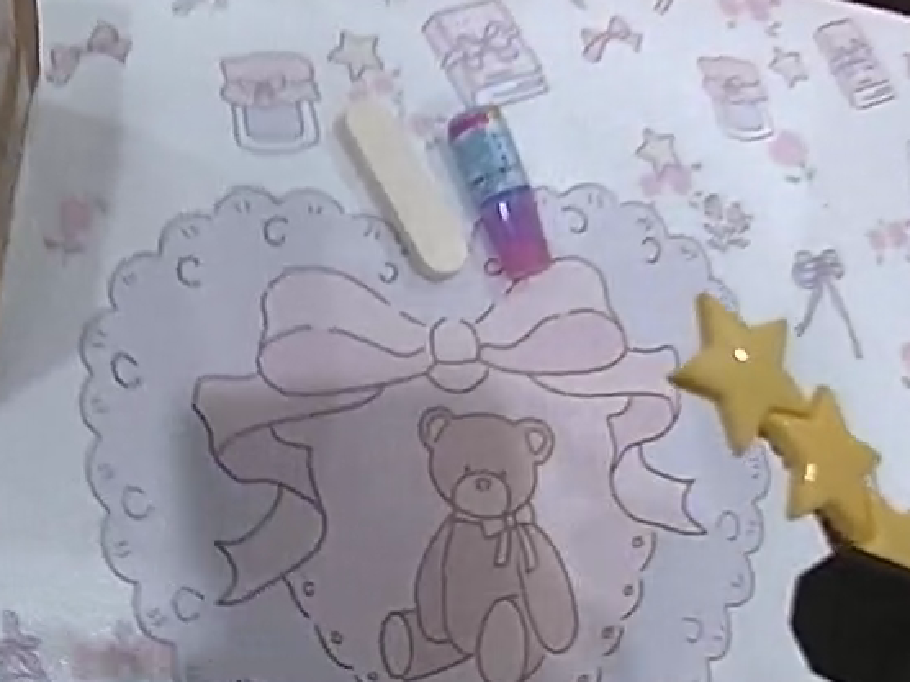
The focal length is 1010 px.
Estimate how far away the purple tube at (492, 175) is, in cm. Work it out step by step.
Actual size ≈ 5.7 cm
Endpoints: (466, 111), (533, 273)
Apparent size = sqrt((533 - 466)^2 + (273 - 111)^2) = 175 px
Distance = focal length * actual size / apparent size = 1010 * 5.7 / 175 = 32.9 cm
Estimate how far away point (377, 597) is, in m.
0.297
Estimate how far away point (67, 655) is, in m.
0.275
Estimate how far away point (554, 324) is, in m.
0.322
